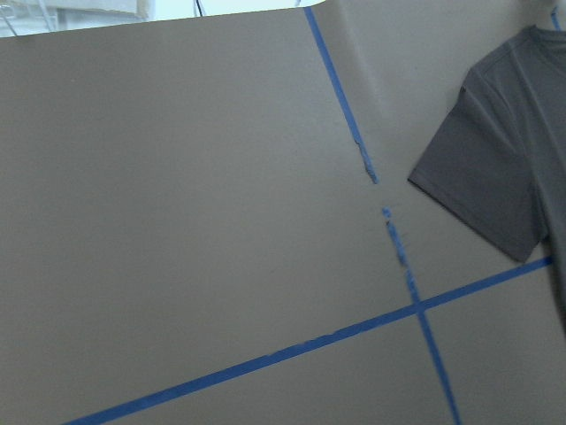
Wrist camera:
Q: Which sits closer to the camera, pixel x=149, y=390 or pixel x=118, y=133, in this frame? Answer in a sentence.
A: Pixel x=149, y=390 is closest.
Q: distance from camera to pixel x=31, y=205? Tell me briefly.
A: About 39.4 cm.
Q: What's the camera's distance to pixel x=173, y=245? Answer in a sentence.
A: That's 41.0 cm.
